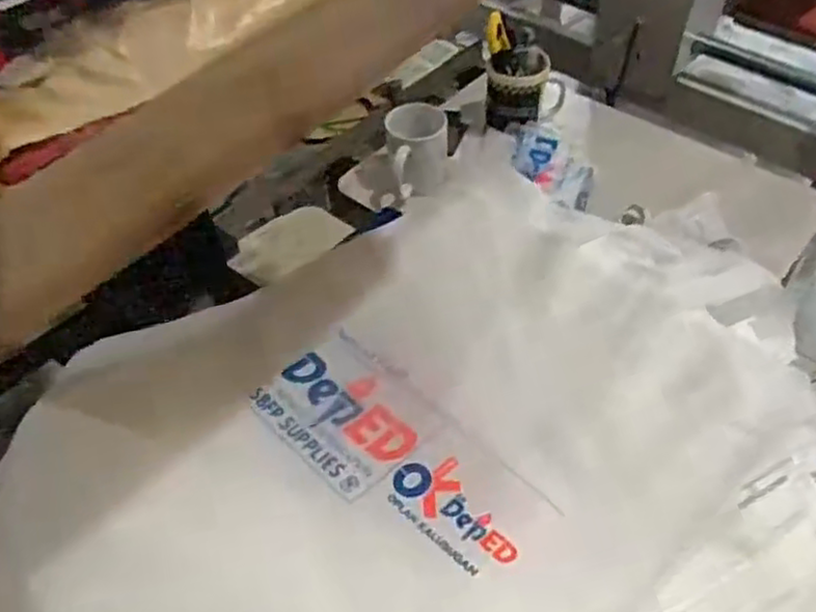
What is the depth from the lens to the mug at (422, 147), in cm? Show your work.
Edges: (415, 102), (415, 195)
Physical size across the line of sight ≈ 12.2 cm
Size in the image = 195 - 102 = 93 px
Focal length ≈ 720 px
Depth = focal length * physical size / size in the image = 720 * 12.2 / 93 = 94.5 cm
